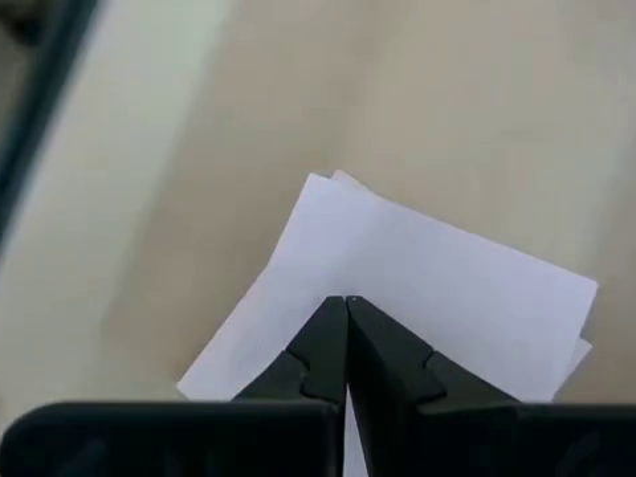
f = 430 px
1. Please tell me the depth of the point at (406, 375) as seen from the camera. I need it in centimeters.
6.5cm
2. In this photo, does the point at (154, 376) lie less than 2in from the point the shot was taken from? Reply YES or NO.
NO
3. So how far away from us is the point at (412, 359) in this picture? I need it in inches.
2.8in
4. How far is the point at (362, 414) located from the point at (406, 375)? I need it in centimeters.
2.5cm
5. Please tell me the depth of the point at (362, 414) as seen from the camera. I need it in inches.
3.3in
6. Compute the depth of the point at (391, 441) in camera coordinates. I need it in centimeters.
6.6cm
